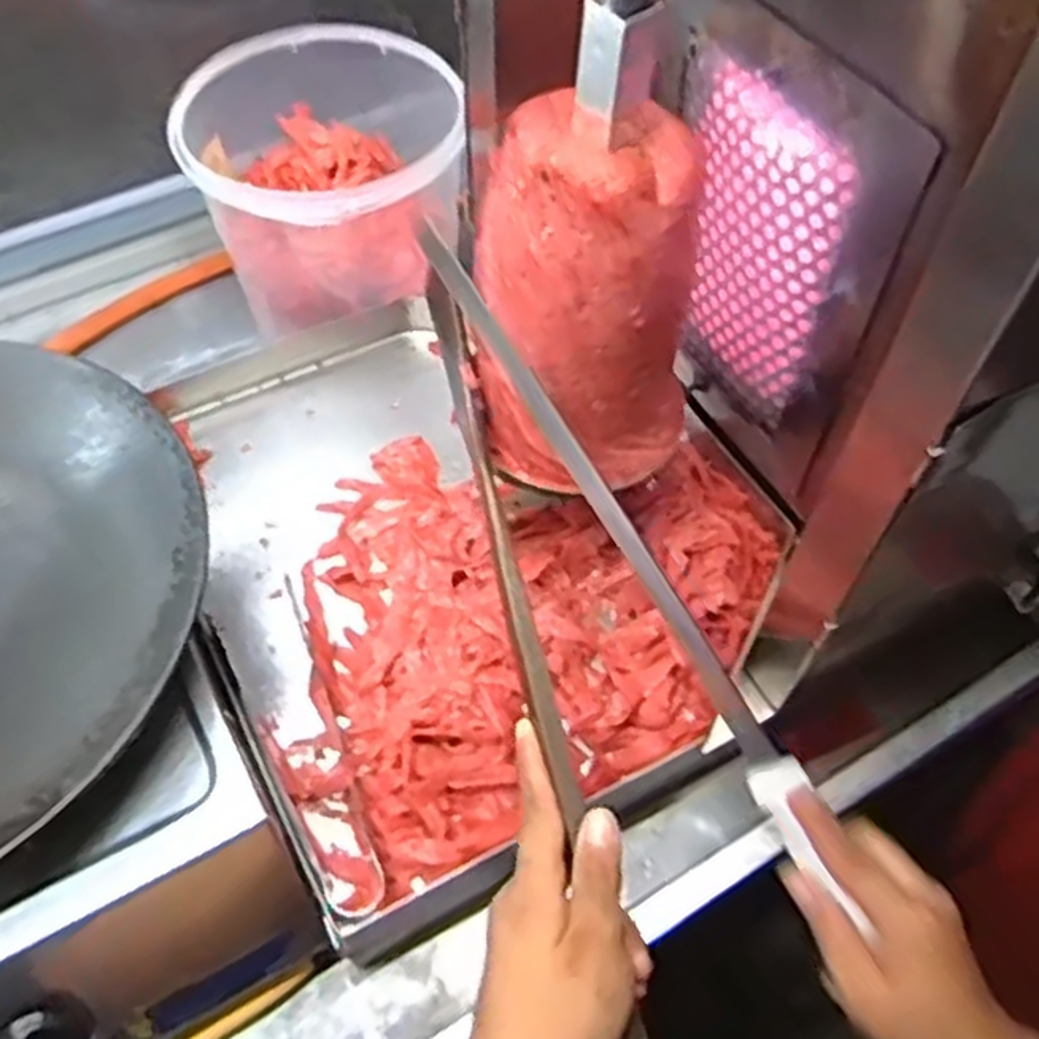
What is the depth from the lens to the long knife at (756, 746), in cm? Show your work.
Edges: (434, 229), (865, 937)
True span across the line of sight ≈ 44.3 cm
Apparent span = √((865 − 434)² + (937 − 229)²) = 829 px
Focal length ≈ 960 px
Depth = focal length × true span ÷ apparent span = 960 × 44.3 ÷ 829 = 51.3 cm
